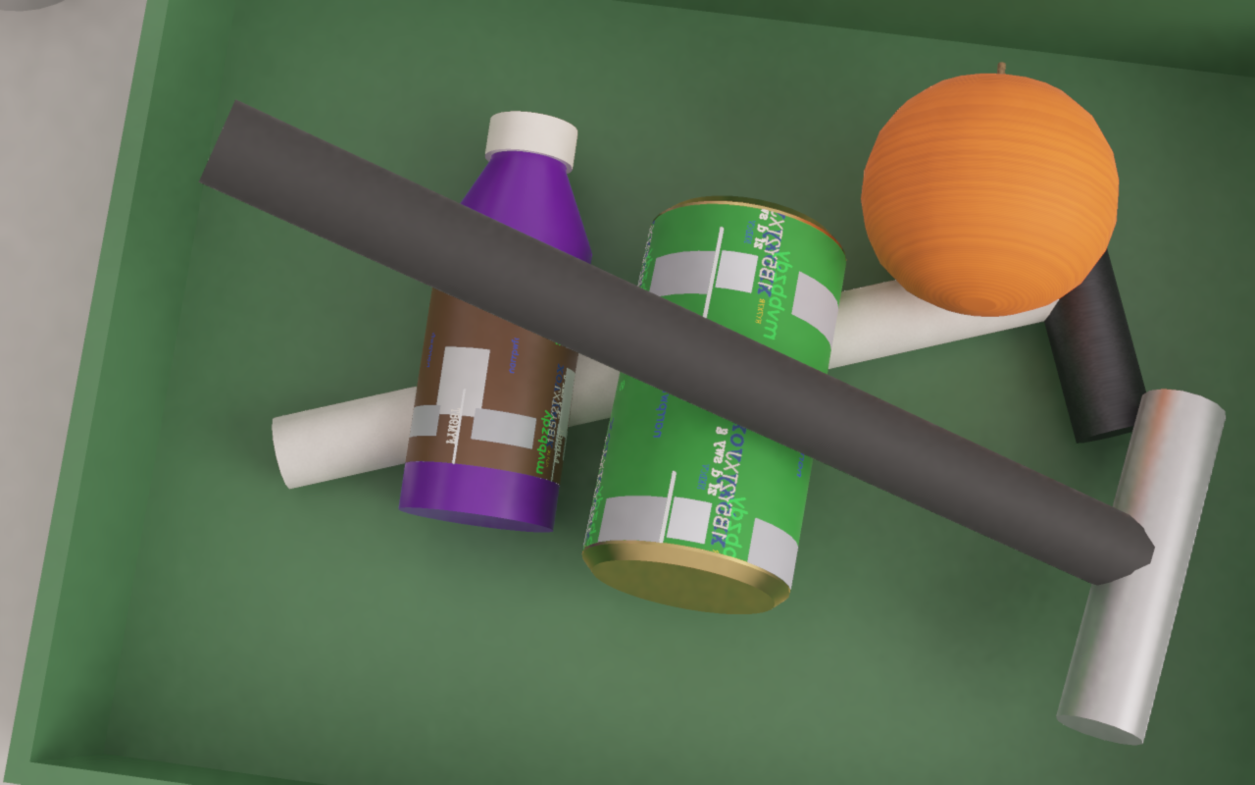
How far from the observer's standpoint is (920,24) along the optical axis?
0.64 meters

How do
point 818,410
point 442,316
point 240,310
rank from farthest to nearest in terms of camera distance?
point 240,310 → point 442,316 → point 818,410

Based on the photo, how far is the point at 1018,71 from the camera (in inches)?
25.49

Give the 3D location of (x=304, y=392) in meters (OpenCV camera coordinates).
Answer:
(-0.112, 0.000, 0.634)

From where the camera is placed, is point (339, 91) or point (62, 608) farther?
point (339, 91)

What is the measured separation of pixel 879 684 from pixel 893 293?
0.13 m

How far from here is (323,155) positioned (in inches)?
19.54

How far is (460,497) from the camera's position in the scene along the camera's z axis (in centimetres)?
57.6

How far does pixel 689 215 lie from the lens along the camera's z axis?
581 mm

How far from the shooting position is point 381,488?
628mm

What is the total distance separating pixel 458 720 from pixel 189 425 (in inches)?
5.46

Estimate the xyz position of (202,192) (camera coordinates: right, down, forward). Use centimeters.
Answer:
(-15.1, -7.1, 64.7)

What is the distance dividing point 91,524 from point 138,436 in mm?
46

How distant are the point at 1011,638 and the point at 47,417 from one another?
0.34 m

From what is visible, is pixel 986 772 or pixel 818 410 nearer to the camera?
pixel 818 410

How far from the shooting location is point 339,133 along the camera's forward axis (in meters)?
0.65

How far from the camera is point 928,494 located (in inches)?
21.56

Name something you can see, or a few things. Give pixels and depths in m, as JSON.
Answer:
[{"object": "bottle", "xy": [495, 365], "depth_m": 0.582}, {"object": "hammer", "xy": [783, 400], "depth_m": 0.531}]
